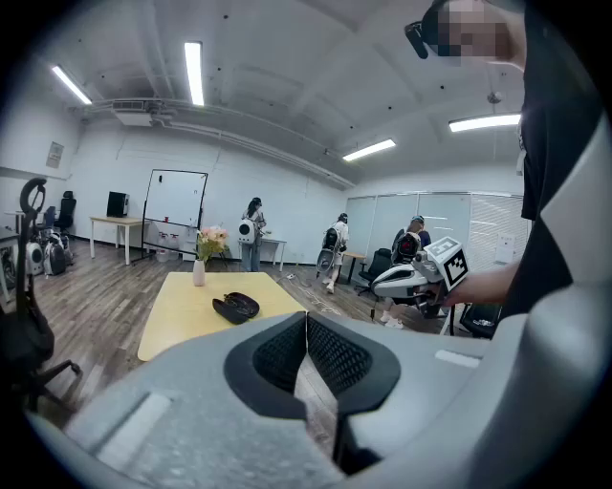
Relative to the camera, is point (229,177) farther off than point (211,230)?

Yep.

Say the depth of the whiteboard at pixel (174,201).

~1.92 metres.

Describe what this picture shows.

A wide-angle view from a gripper shows a room with a wooden floor, where a yellow table holds flowers and a black object, a person stands close by on the right holding a white device, and several other people are in the background.

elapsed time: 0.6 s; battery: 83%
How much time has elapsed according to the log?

0.6 s

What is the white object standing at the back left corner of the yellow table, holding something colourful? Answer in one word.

Vase

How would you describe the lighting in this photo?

The room is evenly lit by bright ceiling tube lights, while the corners of the image are dark.

